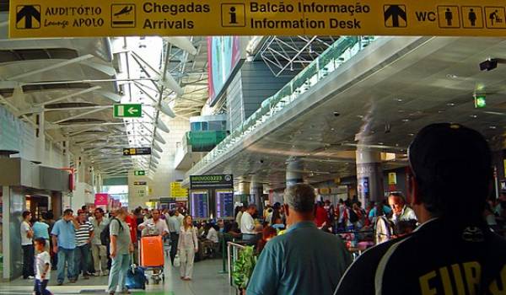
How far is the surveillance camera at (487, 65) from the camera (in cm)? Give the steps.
Opposite edges: (479, 67), (497, 62)
Physical size ≈ 38.2 cm
Apparent size = √((497 - 479)² + (67 - 62)²) = 19 px
Focal length ≈ 640 px
Depth = focal length × physical size / apparent size = 640 × 38.2 / 19 = 1286.7 cm
